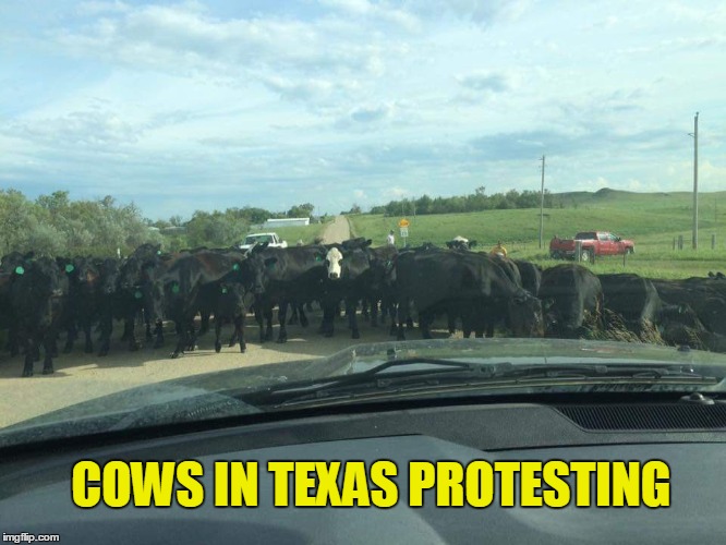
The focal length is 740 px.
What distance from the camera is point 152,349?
15.5m

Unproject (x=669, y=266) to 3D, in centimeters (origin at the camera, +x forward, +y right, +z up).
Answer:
(2389, 994, 19)

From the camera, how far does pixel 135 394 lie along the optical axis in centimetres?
299

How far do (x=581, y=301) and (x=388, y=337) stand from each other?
4.82 metres

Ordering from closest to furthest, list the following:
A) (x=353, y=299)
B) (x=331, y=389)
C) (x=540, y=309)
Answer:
1. (x=331, y=389)
2. (x=540, y=309)
3. (x=353, y=299)

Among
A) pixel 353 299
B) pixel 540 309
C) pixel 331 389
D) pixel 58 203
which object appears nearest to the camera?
pixel 331 389

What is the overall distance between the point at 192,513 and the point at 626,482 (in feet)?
4.01

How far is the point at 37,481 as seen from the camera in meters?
2.12

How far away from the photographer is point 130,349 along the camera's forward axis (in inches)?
606

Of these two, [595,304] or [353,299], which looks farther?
[353,299]

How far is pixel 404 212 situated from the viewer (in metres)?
61.8

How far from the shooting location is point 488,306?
48.5 ft

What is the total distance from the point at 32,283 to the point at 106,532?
12.1 meters

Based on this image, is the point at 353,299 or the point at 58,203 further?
the point at 58,203

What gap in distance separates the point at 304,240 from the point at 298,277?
27.4m

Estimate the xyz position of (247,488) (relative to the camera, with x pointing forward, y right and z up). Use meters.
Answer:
(2.04, -0.32, -0.60)

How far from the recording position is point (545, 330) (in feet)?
43.8

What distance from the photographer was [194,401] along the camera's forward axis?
8.20 ft

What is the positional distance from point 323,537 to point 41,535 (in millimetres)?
773

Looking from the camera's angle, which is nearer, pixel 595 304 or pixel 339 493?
pixel 339 493

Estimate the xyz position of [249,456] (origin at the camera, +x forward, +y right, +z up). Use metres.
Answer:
(2.15, -0.33, -0.53)

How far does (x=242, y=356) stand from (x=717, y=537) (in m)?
12.6

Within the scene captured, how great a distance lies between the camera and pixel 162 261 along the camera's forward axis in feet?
52.3
